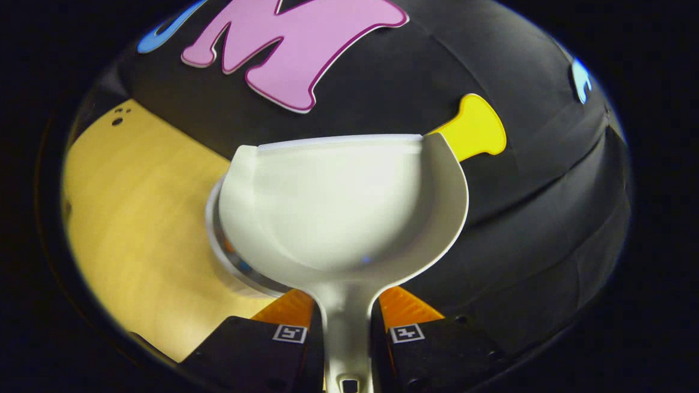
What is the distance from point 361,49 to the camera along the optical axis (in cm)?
20.4

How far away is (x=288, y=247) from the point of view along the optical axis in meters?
0.151

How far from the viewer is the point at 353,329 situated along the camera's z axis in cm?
8.0

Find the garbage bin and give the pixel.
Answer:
(226, 261)

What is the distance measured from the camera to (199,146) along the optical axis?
0.760ft

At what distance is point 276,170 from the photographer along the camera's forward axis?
0.172 meters

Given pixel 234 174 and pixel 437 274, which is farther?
pixel 437 274

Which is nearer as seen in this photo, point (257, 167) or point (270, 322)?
point (270, 322)

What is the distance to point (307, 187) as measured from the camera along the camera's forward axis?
0.554 ft

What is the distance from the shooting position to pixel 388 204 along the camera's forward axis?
0.165 m

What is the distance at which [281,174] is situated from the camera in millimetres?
171

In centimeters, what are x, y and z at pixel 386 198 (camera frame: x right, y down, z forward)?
(3.3, 0.2, 16.6)

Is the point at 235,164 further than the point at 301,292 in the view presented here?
Yes

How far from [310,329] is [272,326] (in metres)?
0.019

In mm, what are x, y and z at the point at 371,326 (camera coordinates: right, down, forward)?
(12, 77, 77)

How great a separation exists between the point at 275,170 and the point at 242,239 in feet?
0.264

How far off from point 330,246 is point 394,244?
5.3 cm

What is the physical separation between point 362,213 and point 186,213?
212mm
